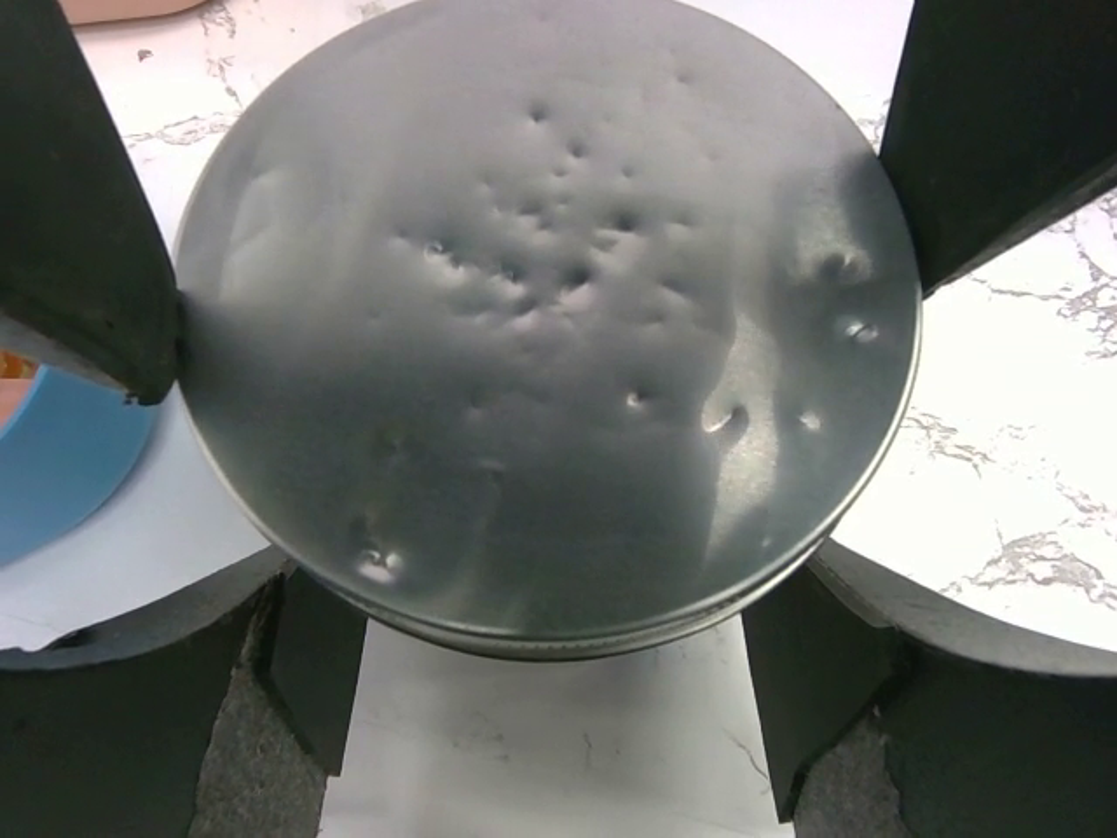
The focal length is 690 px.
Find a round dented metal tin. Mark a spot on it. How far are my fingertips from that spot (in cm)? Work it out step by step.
Where the fingertips would meet: at (561, 507), depth: about 14.9 cm
Round dented metal tin: at (548, 278), depth: about 7.7 cm
Ahead = object depth - fingertip depth = 7.7 - 14.9 = -7.2 cm
Right of the fingertips: about -0.1 cm
Down from the fingertips: about -3.5 cm
Total distance = sqrt(ahead^2 + right^2 + down^2) = sqrt((-7.2)^2 + (-0.1)^2 + (-3.5)^2) = 8.0 cm
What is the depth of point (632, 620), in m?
0.066
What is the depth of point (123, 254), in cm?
6.3
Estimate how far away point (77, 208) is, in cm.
5.7
